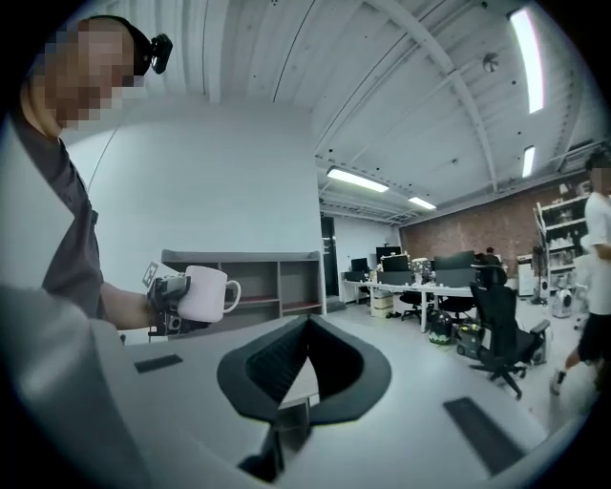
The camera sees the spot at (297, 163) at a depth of 1088 mm.
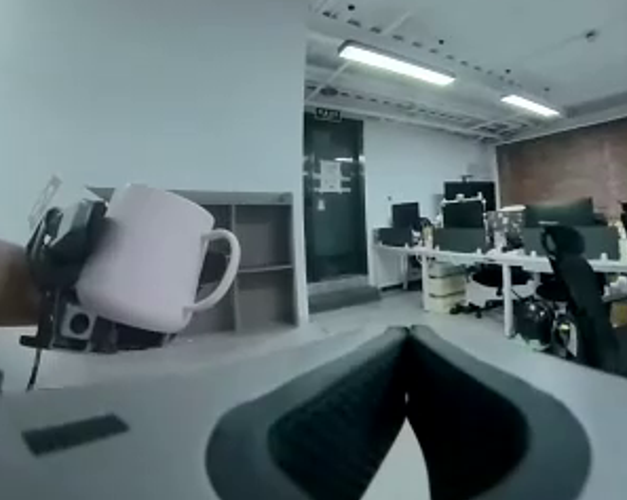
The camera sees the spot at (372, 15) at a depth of 2175 mm.
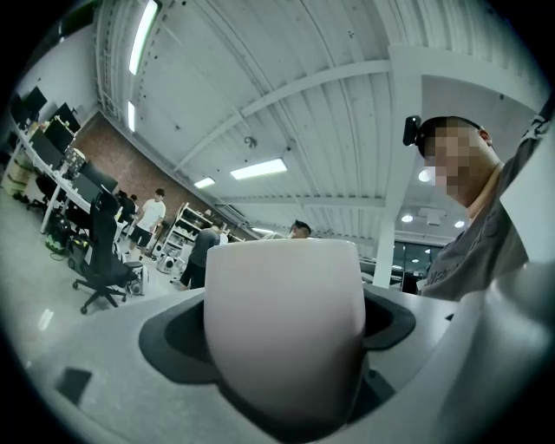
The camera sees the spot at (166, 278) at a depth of 2167 mm.
